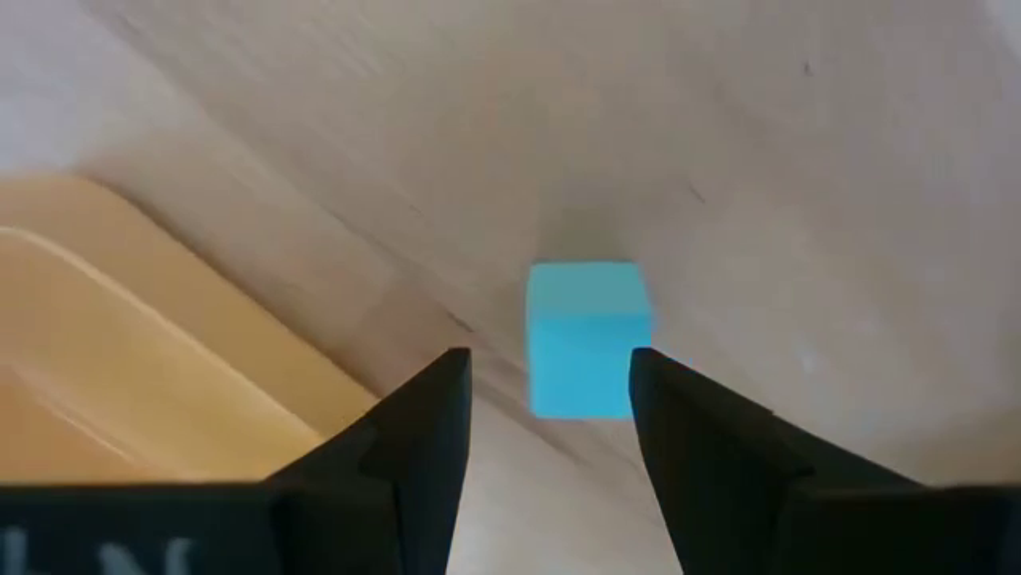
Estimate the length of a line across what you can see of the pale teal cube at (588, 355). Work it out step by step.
True size ~ 4.0 cm
Opposite edges: (588, 262), (588, 419)
Size in pixels = 419 - 262 = 157 px
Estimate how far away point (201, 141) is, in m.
0.134
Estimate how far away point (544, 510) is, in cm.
18.1
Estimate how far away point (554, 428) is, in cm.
16.5
